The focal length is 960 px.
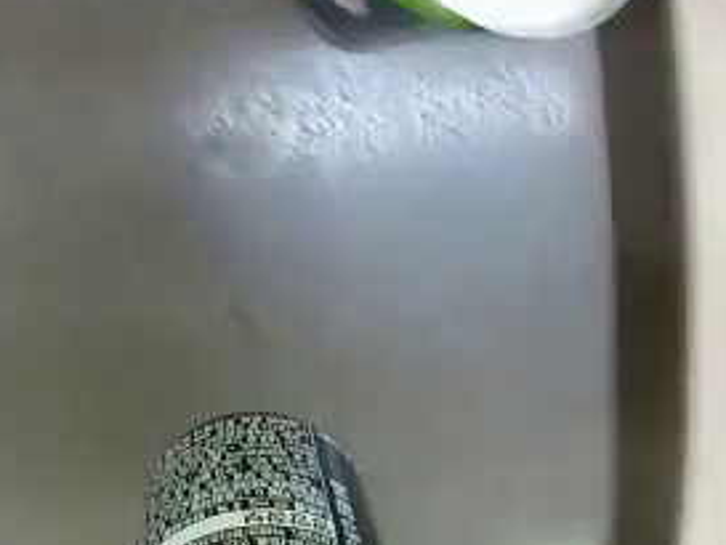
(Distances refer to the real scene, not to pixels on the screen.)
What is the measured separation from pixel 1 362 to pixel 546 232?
0.180m

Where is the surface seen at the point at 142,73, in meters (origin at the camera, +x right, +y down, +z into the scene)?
(-0.064, -0.060, 0.279)

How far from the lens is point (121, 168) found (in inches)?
11.17

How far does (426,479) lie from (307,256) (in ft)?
0.287

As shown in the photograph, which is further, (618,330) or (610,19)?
(618,330)

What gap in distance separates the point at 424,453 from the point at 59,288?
0.131 m

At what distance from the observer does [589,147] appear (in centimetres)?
30.7

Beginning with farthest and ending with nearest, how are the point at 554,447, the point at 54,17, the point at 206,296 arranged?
1. the point at 554,447
2. the point at 206,296
3. the point at 54,17

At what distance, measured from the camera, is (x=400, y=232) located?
0.991ft

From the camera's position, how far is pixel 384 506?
322 millimetres

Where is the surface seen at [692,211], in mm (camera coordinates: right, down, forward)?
(105, -21, 296)

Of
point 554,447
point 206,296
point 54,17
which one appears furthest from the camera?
point 554,447

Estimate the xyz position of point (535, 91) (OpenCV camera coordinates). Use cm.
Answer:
(5.6, -5.7, 30.0)

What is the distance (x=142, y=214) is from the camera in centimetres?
28.8

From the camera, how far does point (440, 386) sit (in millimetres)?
315

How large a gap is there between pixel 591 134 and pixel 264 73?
0.106 meters

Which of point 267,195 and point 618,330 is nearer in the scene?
point 267,195

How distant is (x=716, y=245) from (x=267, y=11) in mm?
170

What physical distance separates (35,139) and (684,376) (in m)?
0.218

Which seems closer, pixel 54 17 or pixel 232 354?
pixel 54 17

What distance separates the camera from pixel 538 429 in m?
0.325

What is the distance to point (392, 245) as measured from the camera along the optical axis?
0.993 ft

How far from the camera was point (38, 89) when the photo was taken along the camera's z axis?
0.901ft
